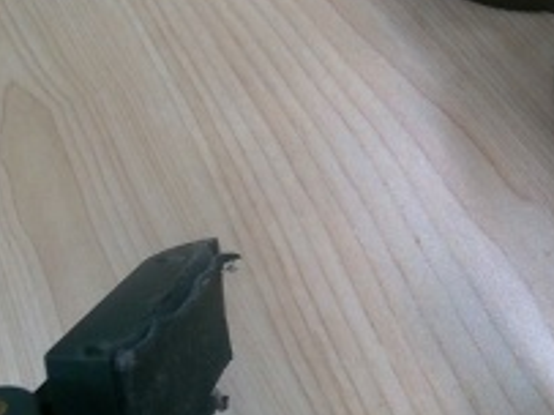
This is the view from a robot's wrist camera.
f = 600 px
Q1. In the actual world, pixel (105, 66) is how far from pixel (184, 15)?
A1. around 3.5 centimeters

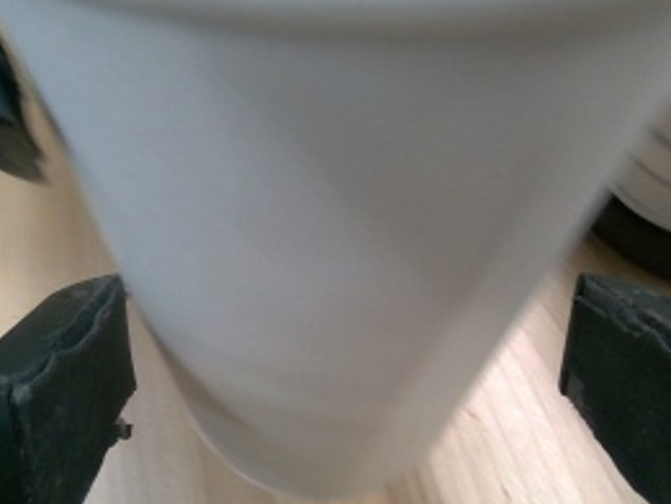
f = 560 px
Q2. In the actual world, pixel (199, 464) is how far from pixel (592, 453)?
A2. around 12.5 centimeters

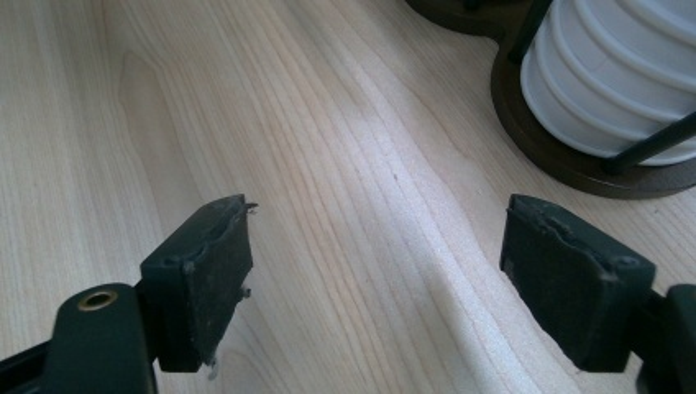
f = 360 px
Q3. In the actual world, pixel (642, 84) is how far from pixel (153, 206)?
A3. around 19.3 centimeters

